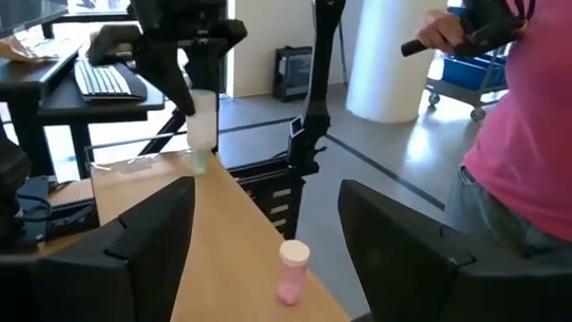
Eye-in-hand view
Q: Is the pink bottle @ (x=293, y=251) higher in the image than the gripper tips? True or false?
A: false
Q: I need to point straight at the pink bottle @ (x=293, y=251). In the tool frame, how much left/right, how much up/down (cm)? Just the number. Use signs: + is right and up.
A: 4.1, -14.9
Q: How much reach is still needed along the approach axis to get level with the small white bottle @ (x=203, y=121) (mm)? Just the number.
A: 282
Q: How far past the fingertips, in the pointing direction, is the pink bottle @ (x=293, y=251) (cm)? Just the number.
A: 15.8
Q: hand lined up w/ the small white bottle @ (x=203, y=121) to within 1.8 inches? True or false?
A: false
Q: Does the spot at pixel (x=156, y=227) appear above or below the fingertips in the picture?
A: below
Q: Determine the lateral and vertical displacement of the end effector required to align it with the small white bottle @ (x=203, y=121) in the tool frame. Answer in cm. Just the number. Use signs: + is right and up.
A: -5.1, -6.6
